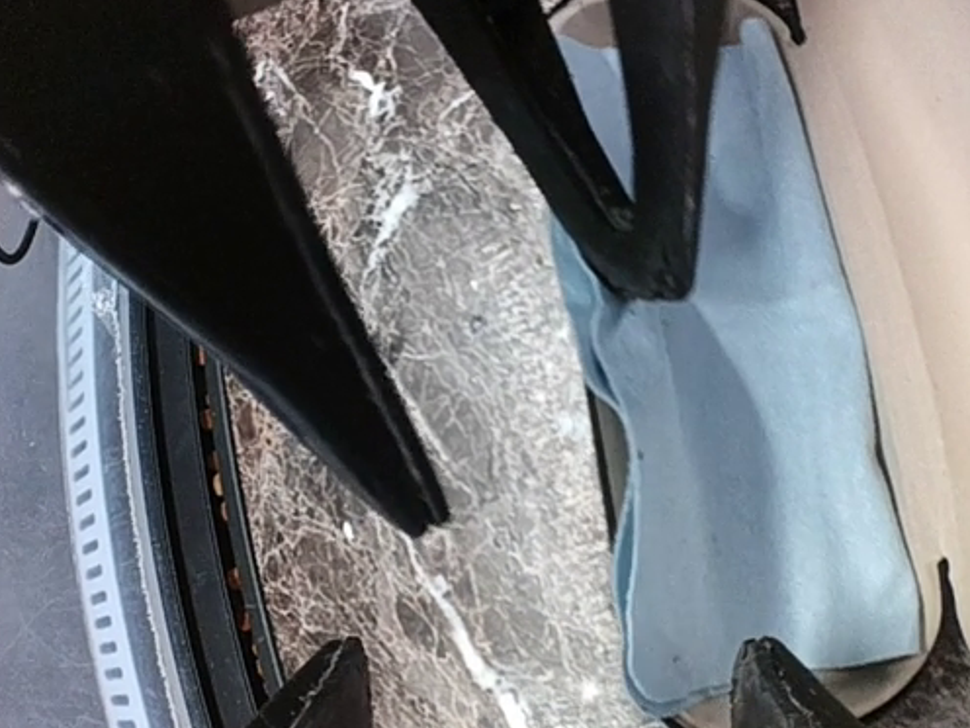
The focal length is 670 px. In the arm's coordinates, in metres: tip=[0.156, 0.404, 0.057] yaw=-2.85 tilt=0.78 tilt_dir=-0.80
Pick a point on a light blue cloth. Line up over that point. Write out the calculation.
Light blue cloth: at (759, 529)
Going straight down, the gripper lands at: (641, 621)
Gap right in the image: about 0.027 m
Gap up in the image: about 0.022 m
Image right, in the arm's axes = (cos(yaw), sin(yaw)) = (cos(-2.85), sin(-2.85)) = (-0.958, -0.287)
Image up, in the arm's axes = (-sin(yaw), cos(yaw)) = (0.287, -0.958)
Move = gap right * image right + gap up * image up = 0.027 * (-0.958, -0.287) + 0.022 * (0.287, -0.958) = (-0.020, -0.029) m
Goal = tip + move = (0.156, 0.404) + (-0.020, -0.029) = (0.136, 0.375) m
Length of the move = sqrt((-0.020)^2 + (-0.029)^2) = 0.035 m
Lined up before the move (within 0.02 m)? 0.035 >= 0.02, so no
